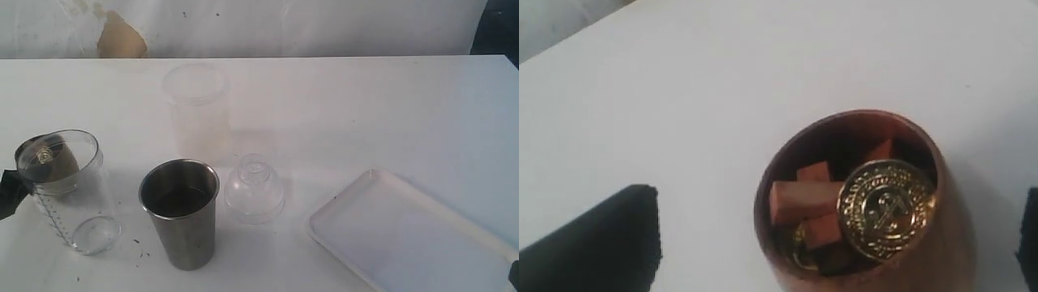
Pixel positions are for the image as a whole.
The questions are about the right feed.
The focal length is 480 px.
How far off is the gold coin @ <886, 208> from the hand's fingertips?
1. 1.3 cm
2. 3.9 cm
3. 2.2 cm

2.

